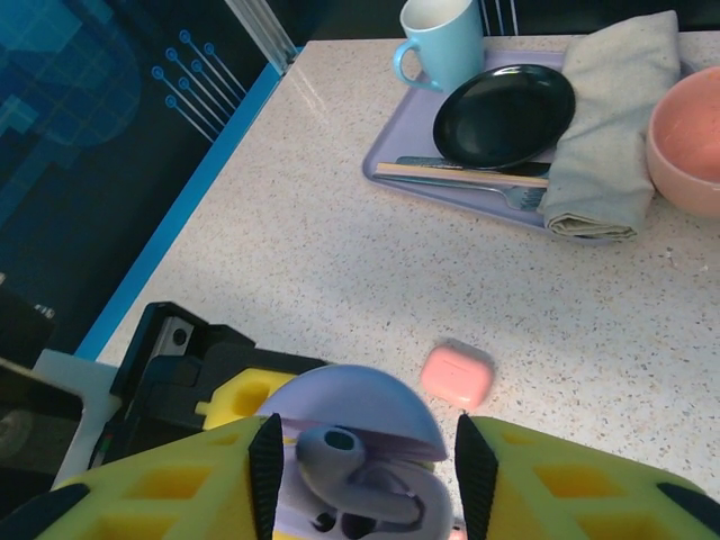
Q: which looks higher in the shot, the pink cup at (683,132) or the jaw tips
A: The pink cup at (683,132)
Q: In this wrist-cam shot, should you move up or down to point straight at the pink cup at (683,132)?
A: Up
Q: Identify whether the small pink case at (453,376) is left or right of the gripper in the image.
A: Right
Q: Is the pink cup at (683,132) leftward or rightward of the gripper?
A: Right
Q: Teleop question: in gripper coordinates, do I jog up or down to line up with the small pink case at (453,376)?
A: Down
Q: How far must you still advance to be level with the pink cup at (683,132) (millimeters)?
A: Approximately 313 millimeters
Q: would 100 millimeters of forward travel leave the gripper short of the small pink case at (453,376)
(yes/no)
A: Yes
